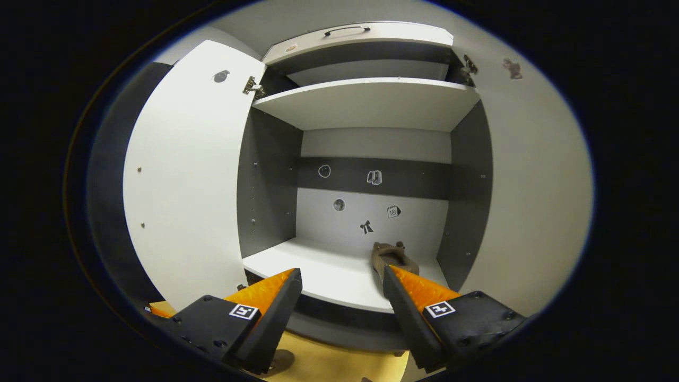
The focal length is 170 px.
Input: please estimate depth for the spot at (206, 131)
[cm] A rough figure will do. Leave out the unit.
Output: 23
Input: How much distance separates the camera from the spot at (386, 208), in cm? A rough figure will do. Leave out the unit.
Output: 49
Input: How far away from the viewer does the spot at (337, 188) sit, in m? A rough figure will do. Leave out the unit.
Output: 0.54
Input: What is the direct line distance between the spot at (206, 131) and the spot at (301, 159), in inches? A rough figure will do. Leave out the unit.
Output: 14
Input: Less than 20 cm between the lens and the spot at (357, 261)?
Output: No.
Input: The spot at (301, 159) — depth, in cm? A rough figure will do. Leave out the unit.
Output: 57
